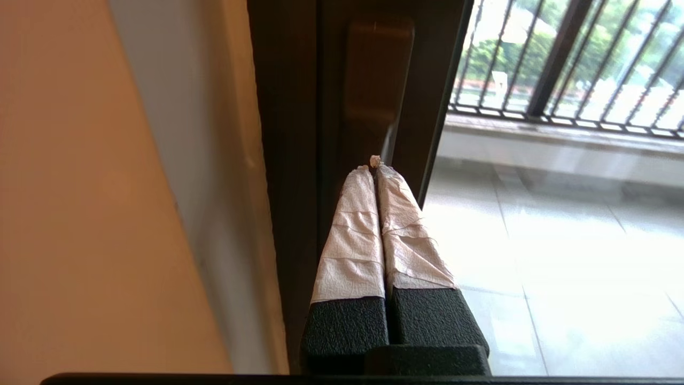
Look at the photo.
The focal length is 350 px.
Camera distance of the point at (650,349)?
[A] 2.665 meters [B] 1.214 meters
B
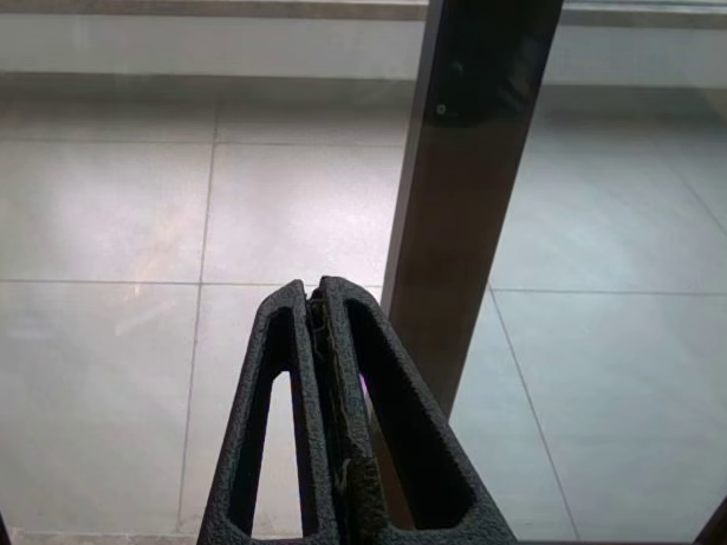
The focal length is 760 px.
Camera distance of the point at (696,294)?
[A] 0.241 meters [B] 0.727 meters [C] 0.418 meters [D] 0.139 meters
B
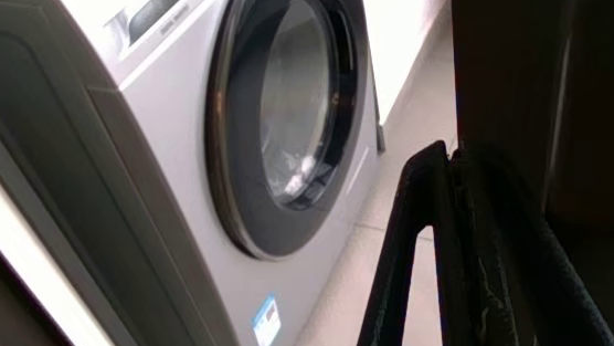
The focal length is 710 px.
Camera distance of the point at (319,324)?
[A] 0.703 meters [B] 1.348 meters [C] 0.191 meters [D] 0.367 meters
B
